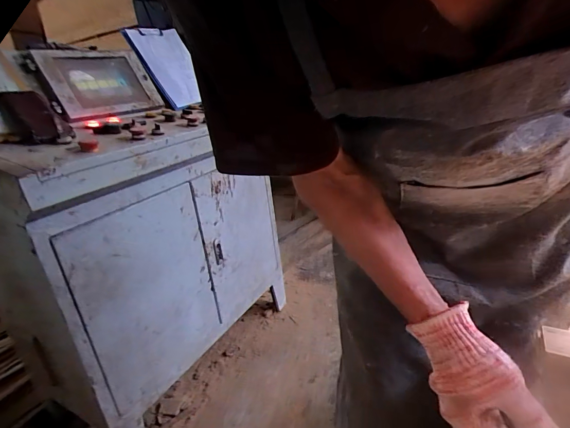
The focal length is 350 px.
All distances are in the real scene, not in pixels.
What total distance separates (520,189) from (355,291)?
9.65 inches

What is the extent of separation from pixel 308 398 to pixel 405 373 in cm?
69.1

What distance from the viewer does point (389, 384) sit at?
0.50 m

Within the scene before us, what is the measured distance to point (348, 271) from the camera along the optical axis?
51.7 cm

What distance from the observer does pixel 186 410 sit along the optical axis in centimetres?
110.1

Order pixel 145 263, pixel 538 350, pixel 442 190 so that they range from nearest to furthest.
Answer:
pixel 442 190, pixel 538 350, pixel 145 263

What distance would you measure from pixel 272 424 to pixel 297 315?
1.641 ft

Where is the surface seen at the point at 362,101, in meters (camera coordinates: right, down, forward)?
(0.062, -0.091, 0.283)

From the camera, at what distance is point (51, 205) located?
2.107 feet

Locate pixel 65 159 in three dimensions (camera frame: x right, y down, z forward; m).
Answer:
(-0.427, -0.105, 0.682)

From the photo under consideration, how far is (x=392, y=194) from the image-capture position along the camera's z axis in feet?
1.53

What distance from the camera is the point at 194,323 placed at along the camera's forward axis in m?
1.05

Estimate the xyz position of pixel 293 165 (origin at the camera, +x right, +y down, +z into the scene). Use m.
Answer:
(0.009, -0.052, 0.380)

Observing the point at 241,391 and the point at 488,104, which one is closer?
the point at 488,104

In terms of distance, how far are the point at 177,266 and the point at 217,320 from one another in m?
0.26

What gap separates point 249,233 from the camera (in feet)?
4.14

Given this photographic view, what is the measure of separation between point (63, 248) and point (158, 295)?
0.30 metres

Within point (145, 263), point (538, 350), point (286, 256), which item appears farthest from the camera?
point (286, 256)

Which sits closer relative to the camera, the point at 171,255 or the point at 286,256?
the point at 171,255

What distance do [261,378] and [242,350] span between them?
0.18 metres

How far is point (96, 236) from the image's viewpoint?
2.462 ft

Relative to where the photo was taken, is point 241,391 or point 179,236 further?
point 241,391

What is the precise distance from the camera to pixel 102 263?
2.513ft
